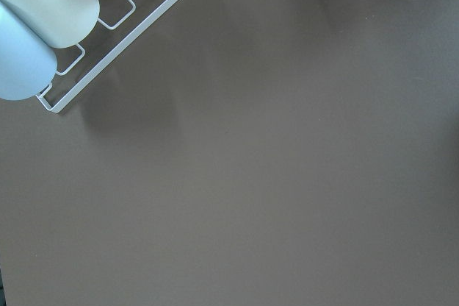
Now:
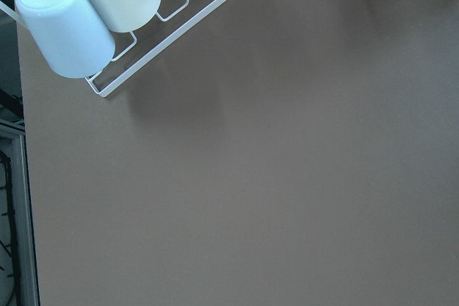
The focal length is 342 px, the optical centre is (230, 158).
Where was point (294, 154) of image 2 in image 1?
[254, 159]
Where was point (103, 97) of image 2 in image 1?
[56, 113]
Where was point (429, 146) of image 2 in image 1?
[389, 141]
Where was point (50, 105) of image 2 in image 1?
[2, 125]
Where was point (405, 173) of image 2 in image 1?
[365, 171]
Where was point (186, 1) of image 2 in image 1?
[133, 6]
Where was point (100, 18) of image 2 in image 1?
[35, 35]
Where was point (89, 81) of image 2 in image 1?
[40, 97]
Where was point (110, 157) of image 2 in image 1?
[68, 175]
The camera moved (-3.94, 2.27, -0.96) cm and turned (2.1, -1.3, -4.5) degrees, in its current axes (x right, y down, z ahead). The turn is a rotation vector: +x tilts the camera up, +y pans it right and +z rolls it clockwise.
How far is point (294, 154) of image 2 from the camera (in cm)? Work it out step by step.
Same point in image 1: (254, 159)
Lens distortion: small
Without the rotation = (254, 159) rotated by (-2.1, 1.3, 4.5) degrees = (261, 174)
Shift in x = 261 - 294 = -33 px
Pixels from centre = 261 - 230 = 31 px
Depth = (focal length * move right - pixels from centre * move ahead) / shift = (342 * (-3.94) - 31 * (-0.96)) / (-33) = (-1347.48 - (-29.76)) / (-33) = -1317.72 / (-33) = 39.9 cm
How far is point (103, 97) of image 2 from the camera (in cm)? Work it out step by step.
Same point in image 1: (56, 113)
Lens distortion: small
Without the rotation = (56, 113) rotated by (-2.1, 1.3, 4.5) degrees = (70, 113)
Shift in x = 70 - 103 = -33 px
Pixels from centre = 70 - 230 = -160 px
Depth = (focal length * move right - pixels from centre * move ahead) / shift = (342 * (-3.94) - (-160) * (-0.96)) / (-33) = (-1347.48 - 153.6) / (-33) = -1501.08 / (-33) = 45.5 cm
